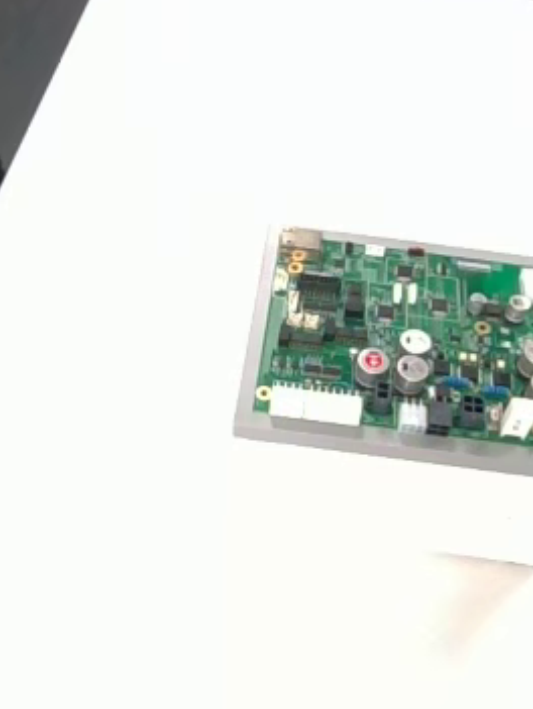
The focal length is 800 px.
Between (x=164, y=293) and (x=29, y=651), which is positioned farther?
(x=164, y=293)

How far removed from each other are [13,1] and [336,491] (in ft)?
6.885

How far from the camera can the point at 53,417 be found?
0.612 metres

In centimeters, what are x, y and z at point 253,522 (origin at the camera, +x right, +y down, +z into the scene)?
(-0.9, 12.1, 56.7)

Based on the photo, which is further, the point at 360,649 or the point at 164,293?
the point at 164,293

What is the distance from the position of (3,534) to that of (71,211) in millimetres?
325

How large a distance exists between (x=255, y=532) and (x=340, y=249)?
0.680ft

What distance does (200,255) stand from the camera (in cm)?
72.1

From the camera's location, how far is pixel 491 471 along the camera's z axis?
0.436 m

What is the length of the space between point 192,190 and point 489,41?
445mm

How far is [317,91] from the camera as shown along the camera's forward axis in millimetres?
875

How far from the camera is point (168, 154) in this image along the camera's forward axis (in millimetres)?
801

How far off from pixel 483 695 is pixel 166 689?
0.204m

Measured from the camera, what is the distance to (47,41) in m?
2.118

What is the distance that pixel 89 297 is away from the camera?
68.6 cm

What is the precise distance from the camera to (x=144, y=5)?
3.171 ft

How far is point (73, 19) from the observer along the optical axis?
218.2cm

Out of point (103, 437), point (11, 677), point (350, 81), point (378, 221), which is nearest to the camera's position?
point (11, 677)

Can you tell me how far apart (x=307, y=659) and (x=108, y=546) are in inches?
6.20

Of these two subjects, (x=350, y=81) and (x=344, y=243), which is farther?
(x=350, y=81)

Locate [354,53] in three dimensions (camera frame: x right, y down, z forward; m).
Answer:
(0.102, -0.348, 0.924)

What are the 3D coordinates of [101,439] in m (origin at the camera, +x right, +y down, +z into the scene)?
(-0.125, 0.065, 0.602)

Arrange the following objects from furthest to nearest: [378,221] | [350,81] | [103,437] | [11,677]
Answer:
[350,81], [378,221], [103,437], [11,677]
